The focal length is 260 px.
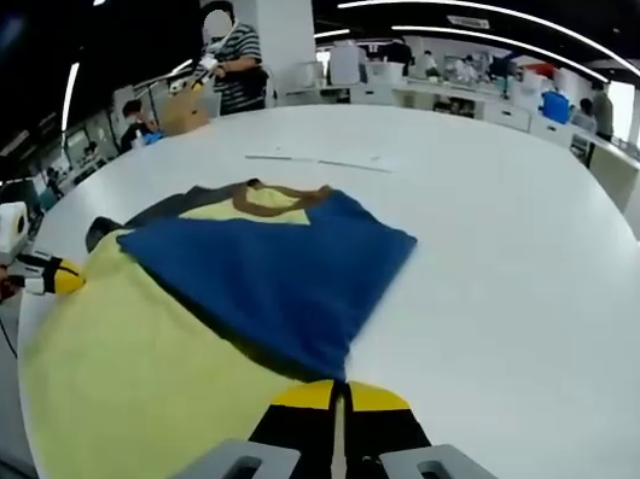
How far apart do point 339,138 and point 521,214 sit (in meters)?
0.367

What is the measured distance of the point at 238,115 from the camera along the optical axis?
1.085 meters

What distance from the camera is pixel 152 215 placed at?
0.333 m

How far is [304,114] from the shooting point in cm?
78.1

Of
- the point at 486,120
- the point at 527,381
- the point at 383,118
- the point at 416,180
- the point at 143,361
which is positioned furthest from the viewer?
the point at 486,120

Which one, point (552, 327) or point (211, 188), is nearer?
point (552, 327)

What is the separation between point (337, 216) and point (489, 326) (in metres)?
0.161

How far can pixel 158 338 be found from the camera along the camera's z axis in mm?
150

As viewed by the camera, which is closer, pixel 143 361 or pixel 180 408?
pixel 180 408

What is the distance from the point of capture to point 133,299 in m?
0.182

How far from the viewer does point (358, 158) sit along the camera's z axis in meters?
0.382

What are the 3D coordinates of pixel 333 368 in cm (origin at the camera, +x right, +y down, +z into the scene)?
(0.6, 6.3, 11.4)

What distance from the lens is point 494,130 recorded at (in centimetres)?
54.2

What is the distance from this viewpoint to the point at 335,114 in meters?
0.722

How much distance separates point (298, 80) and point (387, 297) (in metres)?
2.823

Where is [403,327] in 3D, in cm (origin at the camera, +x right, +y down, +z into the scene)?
(5.0, 5.3, 14.1)

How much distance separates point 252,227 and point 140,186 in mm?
467

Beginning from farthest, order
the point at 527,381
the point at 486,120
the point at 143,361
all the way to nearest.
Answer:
the point at 486,120
the point at 143,361
the point at 527,381

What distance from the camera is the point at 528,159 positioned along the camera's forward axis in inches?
14.72

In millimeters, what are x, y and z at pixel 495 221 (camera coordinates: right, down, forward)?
(178, -22, 217)

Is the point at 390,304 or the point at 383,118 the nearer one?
the point at 390,304

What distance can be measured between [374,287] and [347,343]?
4.9cm

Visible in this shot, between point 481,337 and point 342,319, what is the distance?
0.084 m
